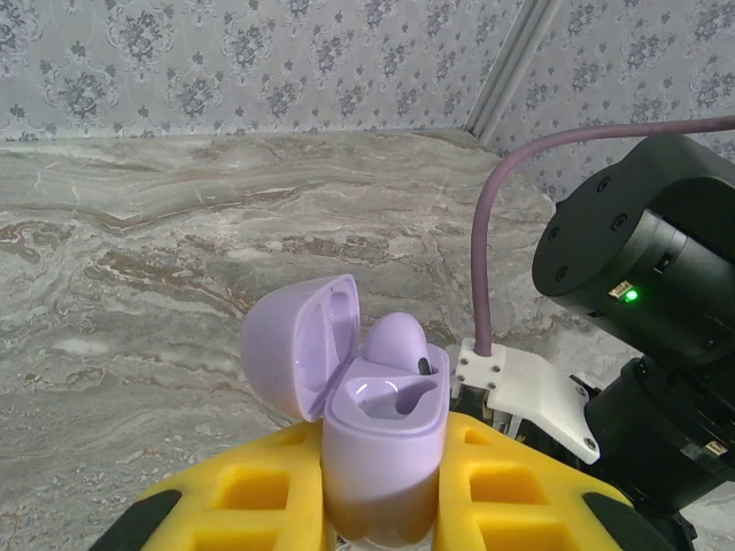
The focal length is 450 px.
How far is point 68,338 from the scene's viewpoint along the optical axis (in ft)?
1.012

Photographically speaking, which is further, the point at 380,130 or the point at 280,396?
the point at 380,130

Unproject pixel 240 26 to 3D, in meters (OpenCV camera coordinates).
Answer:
(-0.151, -0.284, 0.509)

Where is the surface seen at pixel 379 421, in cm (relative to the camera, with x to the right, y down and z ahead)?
(0.1, 2.2, 6.9)

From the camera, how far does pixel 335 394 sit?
0.250 feet

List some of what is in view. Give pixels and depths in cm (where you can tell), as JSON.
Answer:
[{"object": "purple cable", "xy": [480, 239]}, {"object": "lid", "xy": [301, 350]}, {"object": "charging case", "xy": [385, 459], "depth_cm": 6.6}]

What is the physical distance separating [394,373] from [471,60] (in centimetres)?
80.2

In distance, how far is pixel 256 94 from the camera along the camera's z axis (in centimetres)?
57.8

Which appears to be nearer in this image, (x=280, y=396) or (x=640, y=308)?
(x=280, y=396)

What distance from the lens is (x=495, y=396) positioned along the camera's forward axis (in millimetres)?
204

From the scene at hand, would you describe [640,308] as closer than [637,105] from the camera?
Yes

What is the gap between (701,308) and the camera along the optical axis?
0.491 ft

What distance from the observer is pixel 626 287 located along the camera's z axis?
149 mm

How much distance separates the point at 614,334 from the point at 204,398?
258mm

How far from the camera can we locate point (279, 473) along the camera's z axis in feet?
0.223

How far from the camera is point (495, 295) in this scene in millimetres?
497

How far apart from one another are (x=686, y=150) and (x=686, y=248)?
0.032 metres

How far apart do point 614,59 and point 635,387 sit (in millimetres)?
673
